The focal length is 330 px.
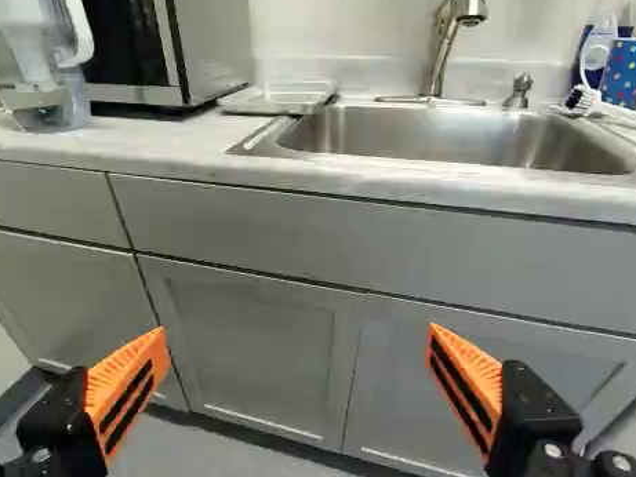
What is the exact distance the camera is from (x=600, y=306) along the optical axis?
475 mm

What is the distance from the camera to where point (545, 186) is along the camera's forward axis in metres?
0.415

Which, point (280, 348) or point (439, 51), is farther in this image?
point (439, 51)

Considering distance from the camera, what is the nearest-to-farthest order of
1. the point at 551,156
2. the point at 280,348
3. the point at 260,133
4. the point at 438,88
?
the point at 260,133, the point at 280,348, the point at 551,156, the point at 438,88

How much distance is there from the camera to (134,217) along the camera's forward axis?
1.839ft

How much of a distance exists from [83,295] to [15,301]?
0.272 m

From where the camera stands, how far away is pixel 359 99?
2.891 ft

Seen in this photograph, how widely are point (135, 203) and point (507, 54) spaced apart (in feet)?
3.006

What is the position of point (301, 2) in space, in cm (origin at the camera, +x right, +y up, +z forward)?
(-4.5, 61.1, 88.8)

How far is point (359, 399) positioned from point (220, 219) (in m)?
0.484

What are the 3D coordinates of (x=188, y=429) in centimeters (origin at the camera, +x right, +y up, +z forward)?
(-37.5, -55.4, 89.1)

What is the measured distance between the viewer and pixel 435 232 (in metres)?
0.465

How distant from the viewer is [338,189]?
0.458m

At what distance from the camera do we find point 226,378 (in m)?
0.788

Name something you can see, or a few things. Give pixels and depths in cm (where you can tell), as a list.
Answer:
- sink [461,138]: 81.8 cm
- counter [164,145]: 53.8 cm
- dotted cup [629,70]: 67.6 cm
- likely tray [277,97]

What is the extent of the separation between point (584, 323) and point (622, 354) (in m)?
0.082

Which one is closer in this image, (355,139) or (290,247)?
(290,247)

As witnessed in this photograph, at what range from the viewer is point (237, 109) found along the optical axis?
72.2 centimetres
